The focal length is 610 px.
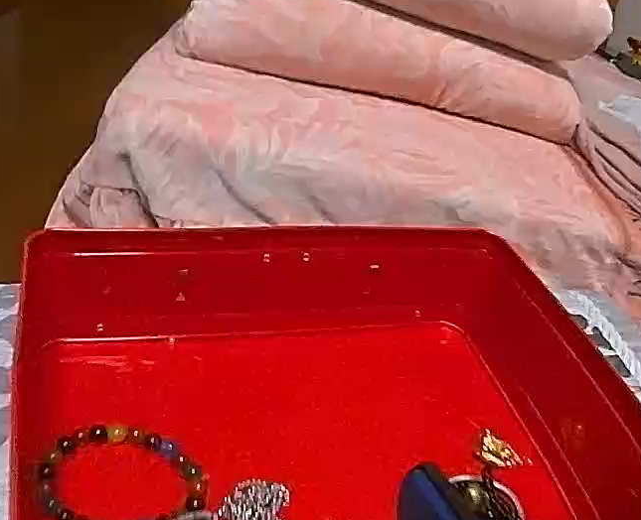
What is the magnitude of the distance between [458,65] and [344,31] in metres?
0.175

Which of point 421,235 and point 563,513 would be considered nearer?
point 563,513

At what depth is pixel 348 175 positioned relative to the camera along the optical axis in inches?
27.61

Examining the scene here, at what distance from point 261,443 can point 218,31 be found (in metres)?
0.697

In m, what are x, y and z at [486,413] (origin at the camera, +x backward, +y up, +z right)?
(-0.315, -0.080, 0.092)

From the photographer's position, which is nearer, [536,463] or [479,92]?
[536,463]

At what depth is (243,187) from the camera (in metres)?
0.692

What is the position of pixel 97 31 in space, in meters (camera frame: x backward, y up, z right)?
(-2.509, 1.063, -0.961)

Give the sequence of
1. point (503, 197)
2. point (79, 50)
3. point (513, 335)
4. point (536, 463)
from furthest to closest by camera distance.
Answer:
point (79, 50), point (503, 197), point (513, 335), point (536, 463)

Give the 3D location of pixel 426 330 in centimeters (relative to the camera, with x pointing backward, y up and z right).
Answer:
(-36.0, -4.1, 6.4)

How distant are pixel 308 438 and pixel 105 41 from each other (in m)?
2.510

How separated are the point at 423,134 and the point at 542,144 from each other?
0.768 feet

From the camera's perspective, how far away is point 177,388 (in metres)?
0.277

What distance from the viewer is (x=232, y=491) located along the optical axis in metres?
0.233

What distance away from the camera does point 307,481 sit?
0.251 metres

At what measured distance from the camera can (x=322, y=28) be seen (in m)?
0.809

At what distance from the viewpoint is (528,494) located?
271 millimetres

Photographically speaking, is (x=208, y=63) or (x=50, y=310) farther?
(x=208, y=63)

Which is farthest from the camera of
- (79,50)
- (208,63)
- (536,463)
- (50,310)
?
(79,50)

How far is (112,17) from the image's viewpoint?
9.008 ft

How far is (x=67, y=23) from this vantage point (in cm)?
258.7

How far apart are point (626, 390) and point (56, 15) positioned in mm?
3110

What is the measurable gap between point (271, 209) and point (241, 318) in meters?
0.408
